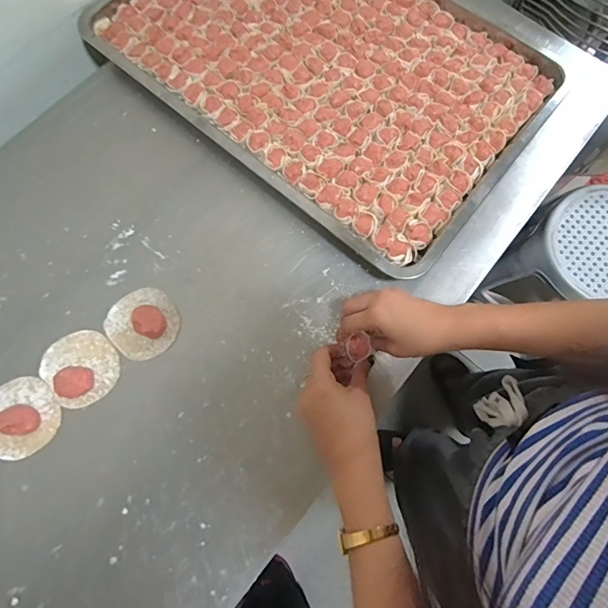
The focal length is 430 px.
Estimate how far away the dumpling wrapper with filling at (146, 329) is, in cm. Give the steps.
Edge pixels: (114, 347), (172, 302)
Physical size ≈ 8.6 cm
Size in the image = √((172 - 114)² + (347 - 302)²) = 73 px
Depth = focal length × physical size / size in the image = 430 × 8.6 / 73 = 50.7 cm
